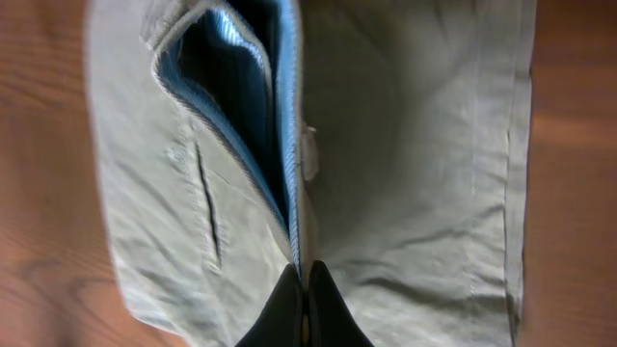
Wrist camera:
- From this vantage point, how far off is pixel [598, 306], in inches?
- 7.3 inches
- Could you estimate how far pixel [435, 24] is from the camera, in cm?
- 18.6 centimeters
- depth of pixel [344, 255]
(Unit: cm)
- 23.6 centimeters
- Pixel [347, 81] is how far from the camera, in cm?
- 21.0 centimeters
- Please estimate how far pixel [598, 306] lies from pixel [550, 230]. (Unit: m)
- 0.052 meters
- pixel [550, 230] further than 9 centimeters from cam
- yes
